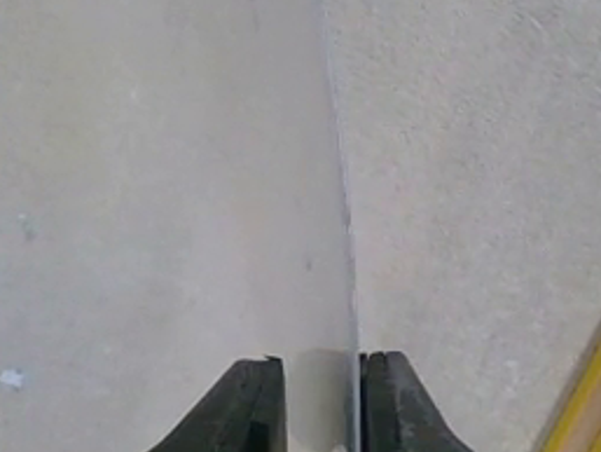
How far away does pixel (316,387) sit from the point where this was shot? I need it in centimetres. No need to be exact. That's 24 centimetres.
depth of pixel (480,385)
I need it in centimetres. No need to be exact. Approximately 24 centimetres.
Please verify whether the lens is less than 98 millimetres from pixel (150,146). no
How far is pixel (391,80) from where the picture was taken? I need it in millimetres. Looks like 218 millimetres.
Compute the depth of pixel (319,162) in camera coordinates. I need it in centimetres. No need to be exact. I'd estimate 22 centimetres.
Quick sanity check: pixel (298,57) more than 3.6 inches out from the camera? yes
